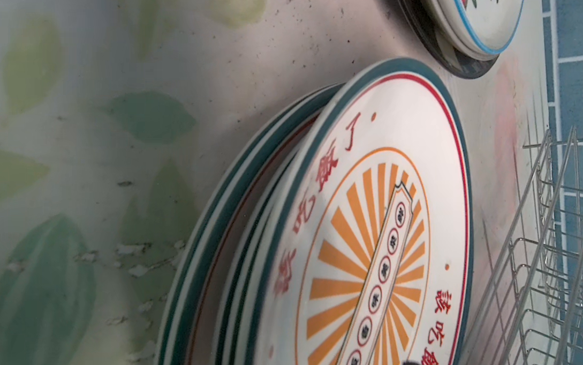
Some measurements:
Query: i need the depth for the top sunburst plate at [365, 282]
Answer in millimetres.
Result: 162 mm
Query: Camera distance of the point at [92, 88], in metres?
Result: 0.107 m
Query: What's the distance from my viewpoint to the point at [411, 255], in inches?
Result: 7.5 in
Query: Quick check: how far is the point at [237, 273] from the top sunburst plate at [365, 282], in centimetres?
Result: 7.6 cm
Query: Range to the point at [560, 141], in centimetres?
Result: 52.4 cm
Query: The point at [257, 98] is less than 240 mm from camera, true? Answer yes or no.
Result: yes
